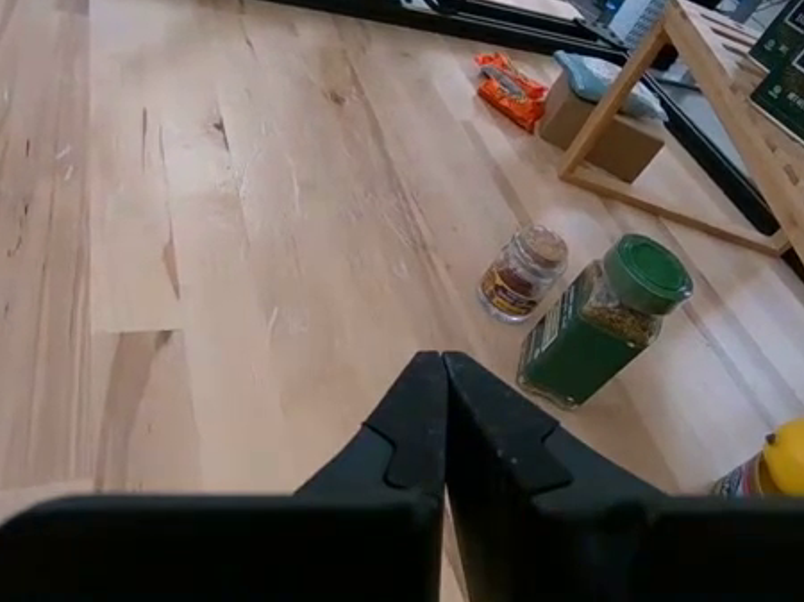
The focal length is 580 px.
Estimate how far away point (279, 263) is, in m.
0.35
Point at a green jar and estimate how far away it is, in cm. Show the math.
Location: (601, 324)
Edges: (542, 393), (666, 250)
Apparent span = sqrt((666 - 542)^2 + (393 - 250)^2) = 189 px
Physical span ≈ 10.8 cm
Depth = focal length * physical span / apparent span = 580 * 10.8 / 189 = 33.1 cm
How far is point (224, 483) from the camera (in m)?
0.26
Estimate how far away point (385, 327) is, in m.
0.35
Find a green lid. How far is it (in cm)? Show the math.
Location: (645, 270)
Edges: (615, 246), (676, 307)
Apparent span = sqrt((676 - 615)^2 + (307 - 246)^2) = 86 px
Physical span ≈ 4.1 cm
Depth = focal length * physical span / apparent span = 580 * 4.1 / 86 = 27.7 cm
